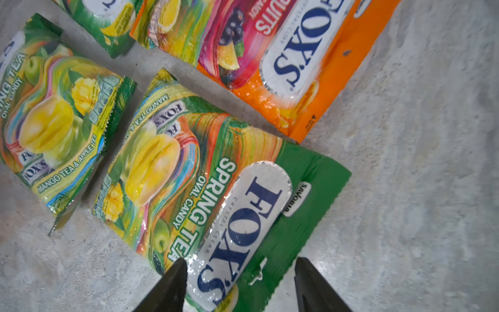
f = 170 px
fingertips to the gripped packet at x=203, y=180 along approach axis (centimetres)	3
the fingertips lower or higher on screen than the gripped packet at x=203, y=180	lower
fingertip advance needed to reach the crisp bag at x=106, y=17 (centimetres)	13
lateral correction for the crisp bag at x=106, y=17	left
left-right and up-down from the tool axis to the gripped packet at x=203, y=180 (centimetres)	2 to the left, 3 up
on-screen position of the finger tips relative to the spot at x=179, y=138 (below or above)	below
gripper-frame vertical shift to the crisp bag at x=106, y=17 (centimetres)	13 up
